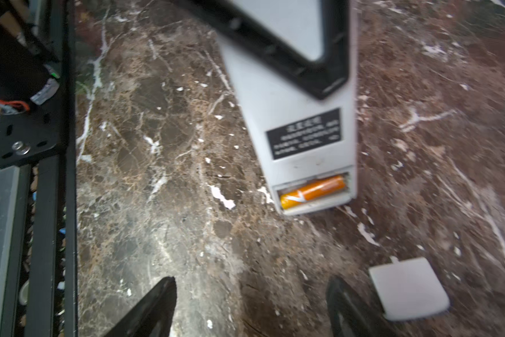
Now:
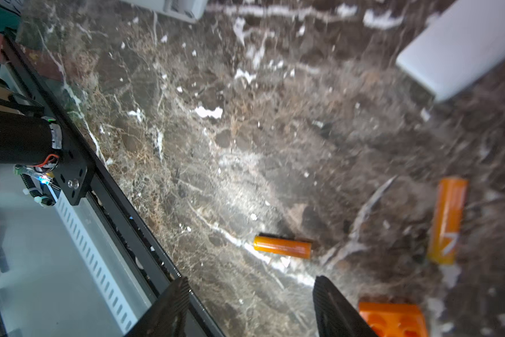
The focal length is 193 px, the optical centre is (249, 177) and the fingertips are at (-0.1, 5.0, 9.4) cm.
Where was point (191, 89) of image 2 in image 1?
[217, 168]
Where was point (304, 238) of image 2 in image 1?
out of view
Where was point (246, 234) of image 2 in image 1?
out of view
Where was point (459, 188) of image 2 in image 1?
out of view
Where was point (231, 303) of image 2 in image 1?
out of view
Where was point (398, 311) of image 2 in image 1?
out of view
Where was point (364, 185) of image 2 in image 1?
out of view
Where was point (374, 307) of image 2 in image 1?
out of view
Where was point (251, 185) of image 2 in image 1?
[224, 289]
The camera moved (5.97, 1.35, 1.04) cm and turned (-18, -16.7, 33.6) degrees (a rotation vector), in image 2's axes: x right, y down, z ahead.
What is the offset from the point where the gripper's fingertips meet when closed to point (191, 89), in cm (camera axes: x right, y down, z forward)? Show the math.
In image 1: (217, 168)
Lens distortion: small
Without the rotation = (217, 168) rotated by (18, 16.7, -33.6) degrees = (253, 112)
Shift in x = 253 − 191 = 62 px
Pixels from centre = 253 − 249 = 4 px
Depth = (focal length × move right − pixels from centre × move ahead) / shift = (193 × 5.97 − 4 × 1.04) / 62 = (1152.21 − 4.16) / 62 = 1148.05 / 62 = 18.5 cm
Right of the camera ≈ -5.6 cm
Down from the camera ≈ -8.0 cm
Offset = (right, down, depth) − fingertips = (-5.6, -8.0, 18.5) − (-0.1, 5.0, 9.4) = (-5.5, -13.0, 9.1) cm
If I closed now, would that point be between the fingertips? no
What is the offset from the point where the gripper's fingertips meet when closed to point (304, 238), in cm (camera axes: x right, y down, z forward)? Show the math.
In image 1: out of view, so can't triangulate
Depth ≈ 14.0 cm
Right of the camera ≈ 4.0 cm
Down from the camera ≈ 4.1 cm
Offset = (right, down, depth) − fingertips = (4.0, 4.1, 14.0) − (-0.1, 5.0, 9.4) = (4.1, -0.9, 4.6) cm
If I closed now, would that point be between the fingertips? no
